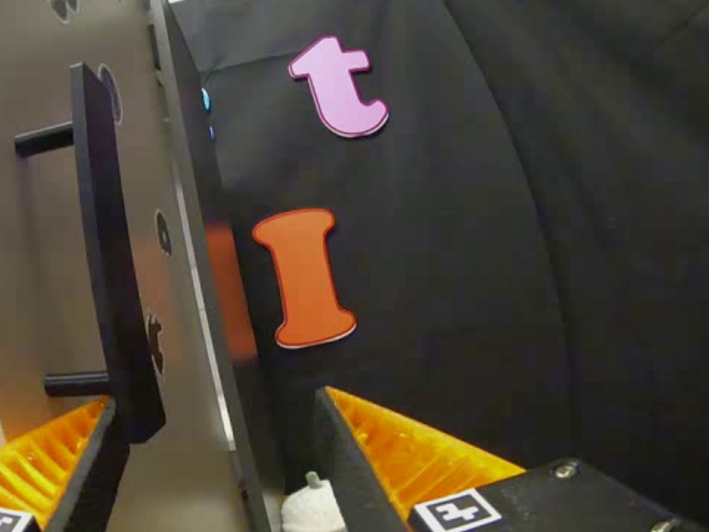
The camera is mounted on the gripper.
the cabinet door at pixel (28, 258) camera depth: 5 in.
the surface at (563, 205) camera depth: 31 in.
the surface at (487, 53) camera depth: 33 in.
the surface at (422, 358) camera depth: 30 in.
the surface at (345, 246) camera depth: 30 in.
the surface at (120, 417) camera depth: 5 in.
